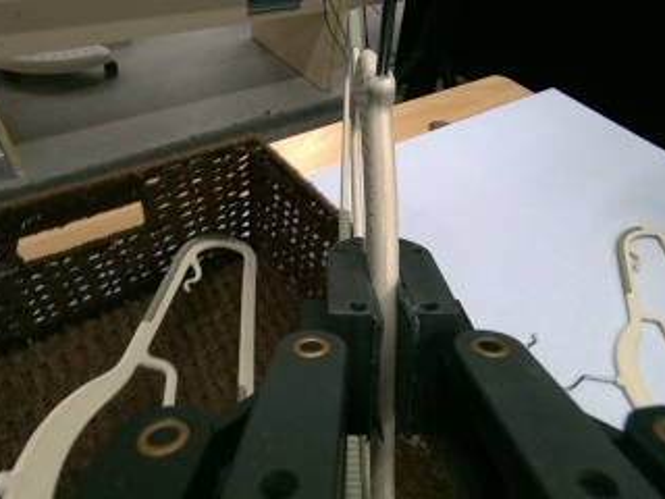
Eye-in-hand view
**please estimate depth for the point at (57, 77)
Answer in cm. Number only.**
165.0

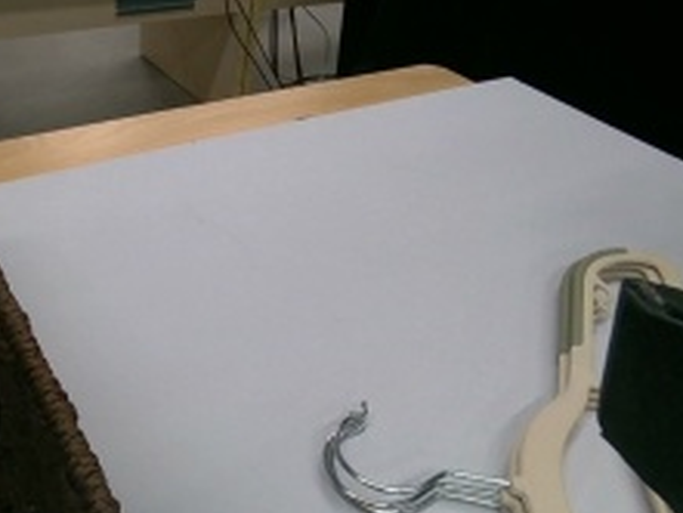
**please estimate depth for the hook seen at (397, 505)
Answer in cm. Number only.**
29.5

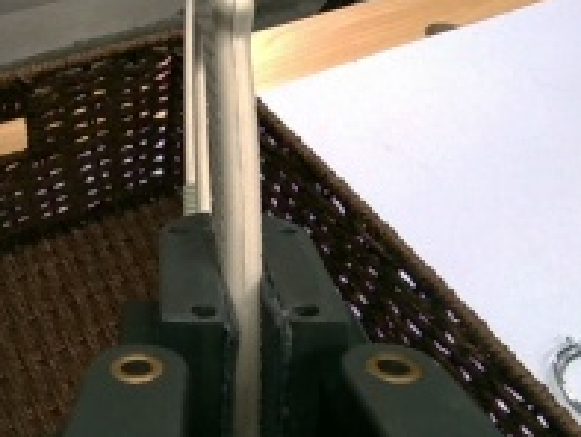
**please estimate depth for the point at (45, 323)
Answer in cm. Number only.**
32.9

